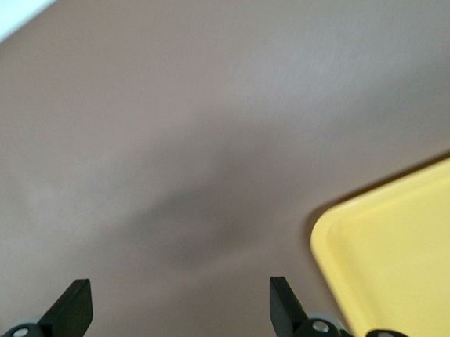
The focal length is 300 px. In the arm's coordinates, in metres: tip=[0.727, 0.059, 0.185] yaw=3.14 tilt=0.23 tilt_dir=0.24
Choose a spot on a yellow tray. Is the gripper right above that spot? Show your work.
Yellow tray: at (381, 244)
Going straight down, the gripper lands at: (225, 198)
Offset right in the picture ≈ 0.165 m
Offset up in the picture ≈ -0.043 m
Picture right, in the arm's axes = (cos(yaw), sin(yaw)) = (cos(3.14), sin(3.14)) = (-1.000, 0.002)
Picture up, in the arm's axes = (-sin(yaw), cos(yaw)) = (-0.002, -1.000)
Move = offset right × picture right + offset up × picture up = 0.165 × (-1.000, 0.002) + (-0.043) × (-0.002, -1.000) = (-0.165, 0.043) m
Target = tip + move = (0.727, 0.059) + (-0.165, 0.043) = (0.562, 0.102) m
Distance to move = √((-0.165)² + 0.043²) = 0.171 m
Lined up (within 0.02 m)? 0.171 ≥ 0.02, so no
